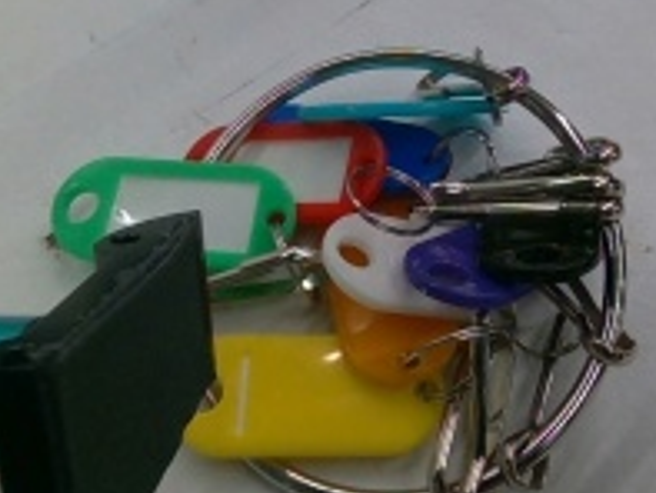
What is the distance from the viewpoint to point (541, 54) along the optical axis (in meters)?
0.18

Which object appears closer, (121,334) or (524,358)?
(121,334)

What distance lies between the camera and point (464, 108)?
15.0 cm

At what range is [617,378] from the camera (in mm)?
134

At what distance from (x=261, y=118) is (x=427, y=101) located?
3.5 cm

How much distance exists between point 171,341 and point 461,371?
58mm

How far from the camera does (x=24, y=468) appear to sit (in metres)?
0.07

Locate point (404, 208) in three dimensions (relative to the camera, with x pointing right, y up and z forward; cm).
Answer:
(1.5, 0.8, 14.0)

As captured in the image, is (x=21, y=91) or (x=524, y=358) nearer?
(x=524, y=358)

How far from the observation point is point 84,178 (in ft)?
0.49

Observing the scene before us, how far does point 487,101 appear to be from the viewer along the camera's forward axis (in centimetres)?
14.9

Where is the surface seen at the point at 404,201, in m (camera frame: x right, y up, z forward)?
(0.015, 0.009, 0.140)

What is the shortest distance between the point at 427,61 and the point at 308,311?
0.06 metres

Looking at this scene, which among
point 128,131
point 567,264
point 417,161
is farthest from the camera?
point 128,131

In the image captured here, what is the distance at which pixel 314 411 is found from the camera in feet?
0.42

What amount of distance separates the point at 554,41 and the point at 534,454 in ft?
0.35

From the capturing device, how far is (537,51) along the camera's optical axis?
0.18 meters

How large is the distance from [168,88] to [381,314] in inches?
3.32

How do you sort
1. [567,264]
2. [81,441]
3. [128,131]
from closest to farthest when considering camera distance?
[81,441], [567,264], [128,131]

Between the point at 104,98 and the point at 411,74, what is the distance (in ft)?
0.24

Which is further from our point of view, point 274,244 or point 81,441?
point 274,244

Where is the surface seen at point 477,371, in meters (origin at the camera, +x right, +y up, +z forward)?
(0.026, -0.022, 0.124)

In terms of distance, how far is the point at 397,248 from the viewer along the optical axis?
0.422ft
